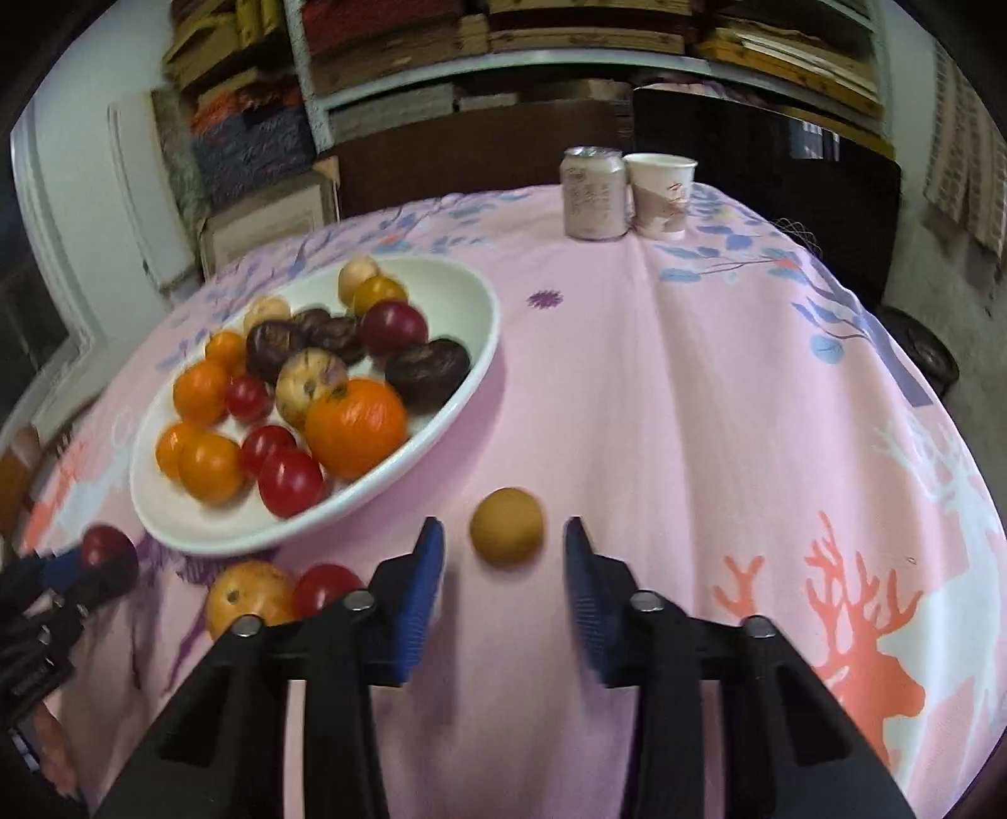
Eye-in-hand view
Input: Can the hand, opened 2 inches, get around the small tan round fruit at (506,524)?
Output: Yes
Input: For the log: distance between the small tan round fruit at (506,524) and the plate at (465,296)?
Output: Somewhere around 6.1 inches.
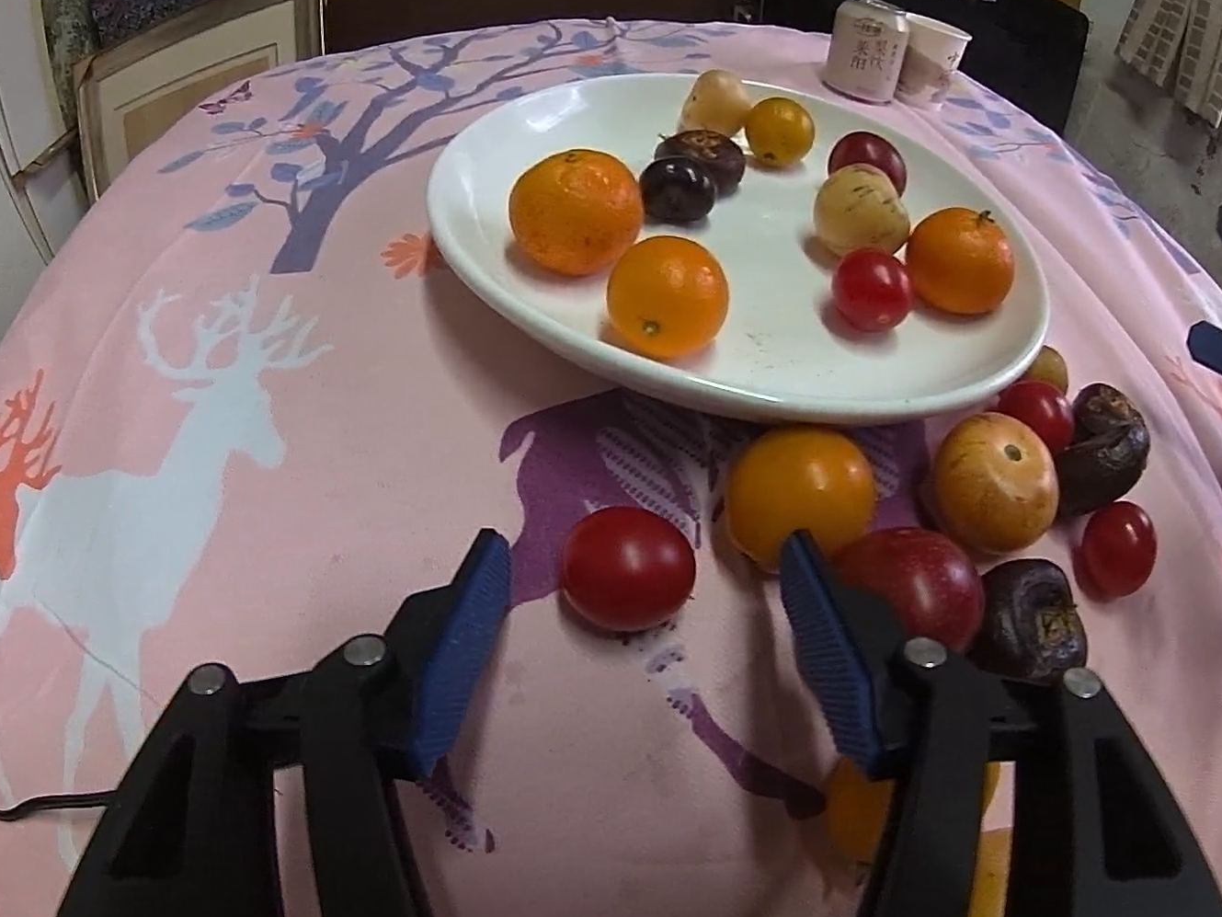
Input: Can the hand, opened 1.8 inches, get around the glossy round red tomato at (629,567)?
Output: Yes
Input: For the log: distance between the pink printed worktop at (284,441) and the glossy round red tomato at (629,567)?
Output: Somewhere around 4.7 inches.
